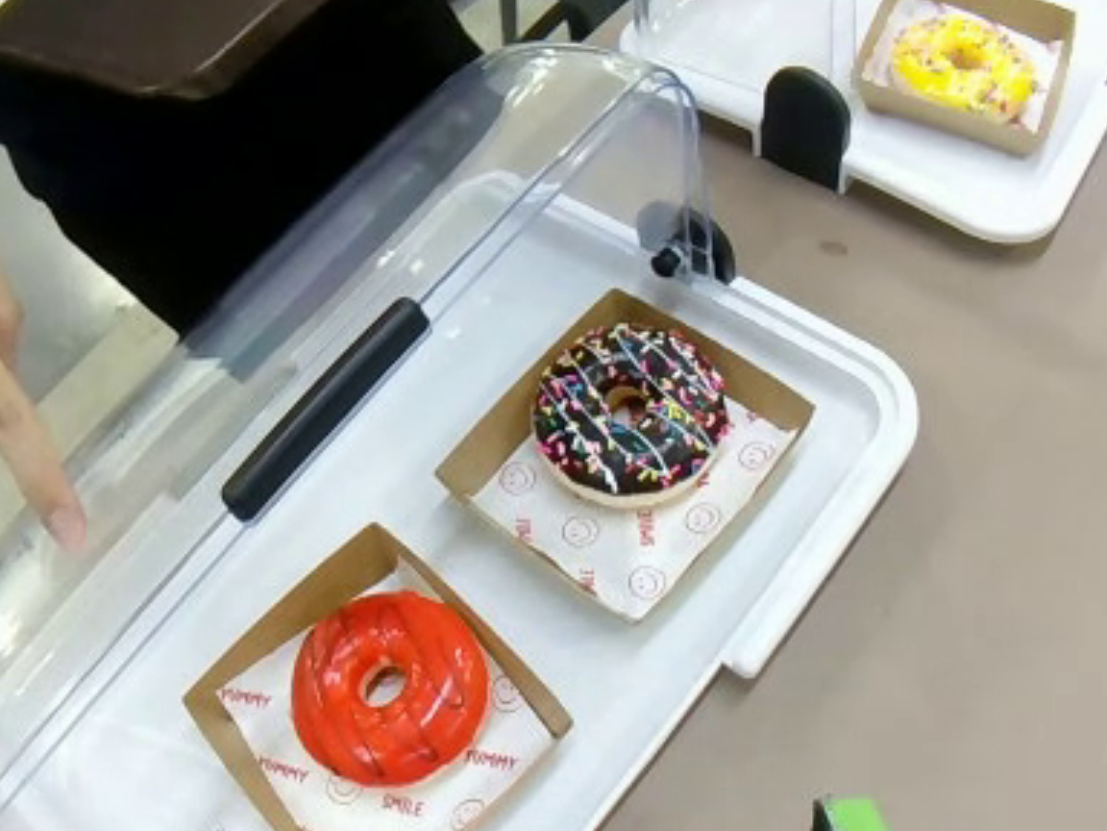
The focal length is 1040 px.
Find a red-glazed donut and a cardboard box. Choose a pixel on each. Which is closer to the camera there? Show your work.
Red-glazed donut: pixel (376, 742), depth: about 44.6 cm
Cardboard box: pixel (1024, 12), depth: about 59.2 cm
Depths: 44.6 < 59.2
Closer: red-glazed donut
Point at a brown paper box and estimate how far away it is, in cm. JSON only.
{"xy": [753, 388], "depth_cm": 50.3}
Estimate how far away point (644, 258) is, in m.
0.555
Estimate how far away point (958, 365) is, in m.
0.519
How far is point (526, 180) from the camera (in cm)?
38.3
